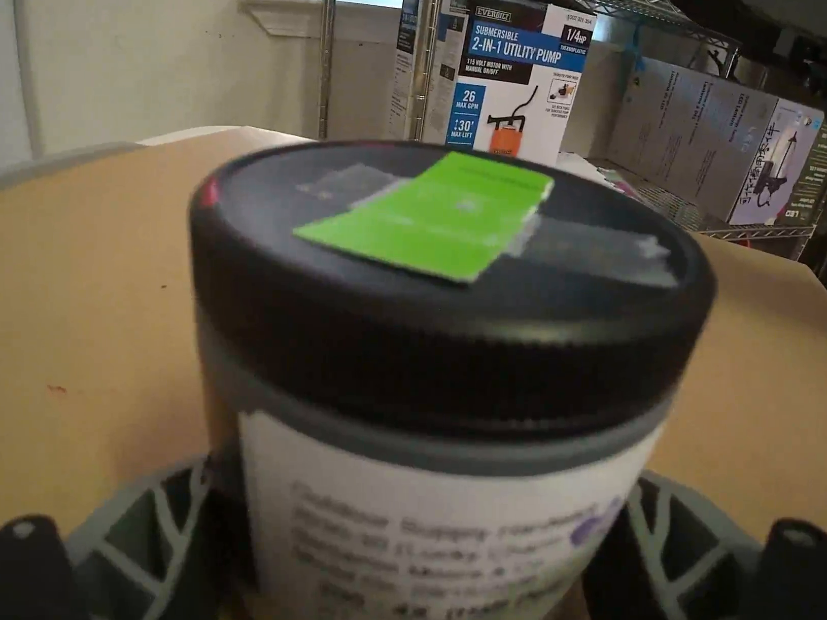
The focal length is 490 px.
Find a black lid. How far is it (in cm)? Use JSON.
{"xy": [533, 348], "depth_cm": 4.7}
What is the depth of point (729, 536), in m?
0.074
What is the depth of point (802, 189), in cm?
108.7
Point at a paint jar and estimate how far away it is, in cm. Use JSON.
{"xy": [439, 443], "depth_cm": 5.1}
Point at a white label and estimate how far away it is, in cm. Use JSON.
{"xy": [407, 583], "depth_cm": 6.2}
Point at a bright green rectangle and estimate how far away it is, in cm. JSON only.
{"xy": [452, 219], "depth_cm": 6.9}
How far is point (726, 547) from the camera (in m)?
0.071
